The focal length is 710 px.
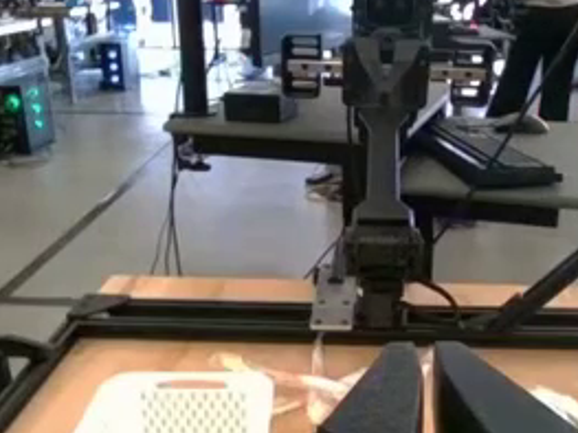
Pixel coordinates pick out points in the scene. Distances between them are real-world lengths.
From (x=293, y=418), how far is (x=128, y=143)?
452.4 cm

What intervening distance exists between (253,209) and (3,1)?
8.935 ft

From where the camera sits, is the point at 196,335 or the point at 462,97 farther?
the point at 196,335

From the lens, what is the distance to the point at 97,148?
4.920m

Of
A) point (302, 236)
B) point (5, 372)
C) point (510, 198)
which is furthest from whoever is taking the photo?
point (302, 236)

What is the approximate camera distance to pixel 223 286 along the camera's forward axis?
38.73 inches

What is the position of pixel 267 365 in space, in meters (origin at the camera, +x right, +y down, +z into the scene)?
(-0.023, 0.166, 0.788)

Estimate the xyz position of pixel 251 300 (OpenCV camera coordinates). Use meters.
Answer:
(-0.047, 0.110, 0.942)

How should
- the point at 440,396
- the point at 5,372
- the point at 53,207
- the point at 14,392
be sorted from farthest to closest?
the point at 53,207
the point at 5,372
the point at 14,392
the point at 440,396

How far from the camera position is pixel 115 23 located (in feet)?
18.986

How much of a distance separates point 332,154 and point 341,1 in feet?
1.341

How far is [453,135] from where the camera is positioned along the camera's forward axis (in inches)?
51.74

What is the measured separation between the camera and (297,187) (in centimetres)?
409.1

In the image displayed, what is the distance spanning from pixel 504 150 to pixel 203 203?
2731 millimetres

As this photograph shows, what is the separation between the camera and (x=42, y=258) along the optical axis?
3220 mm

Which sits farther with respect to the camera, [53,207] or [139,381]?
[53,207]

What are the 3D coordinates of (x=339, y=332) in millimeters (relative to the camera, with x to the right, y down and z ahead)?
(61, 137, 828)

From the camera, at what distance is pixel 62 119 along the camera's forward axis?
18.355 ft

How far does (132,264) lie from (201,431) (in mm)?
2574

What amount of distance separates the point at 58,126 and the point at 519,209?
15.992 ft

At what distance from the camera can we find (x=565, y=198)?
108.9cm

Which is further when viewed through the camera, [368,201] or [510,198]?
[510,198]

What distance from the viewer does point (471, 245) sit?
10.235 feet
